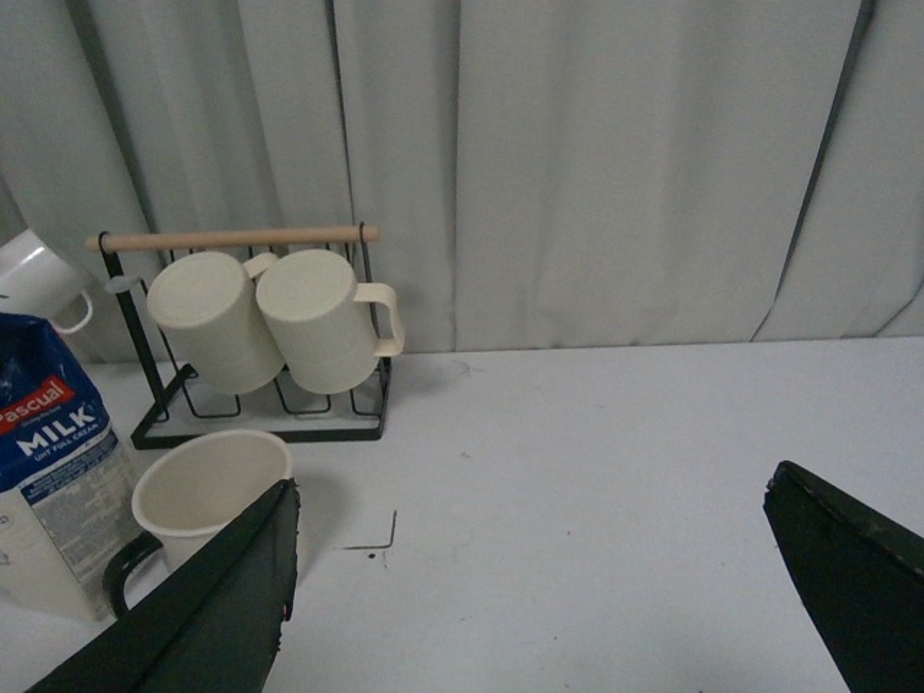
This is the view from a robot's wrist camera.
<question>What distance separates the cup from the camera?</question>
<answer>0.400 meters, roughly.</answer>
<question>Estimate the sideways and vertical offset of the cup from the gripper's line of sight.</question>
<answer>0.189 meters left and 0.215 meters down.</answer>
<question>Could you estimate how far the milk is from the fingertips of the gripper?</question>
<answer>About 0.330 meters.</answer>
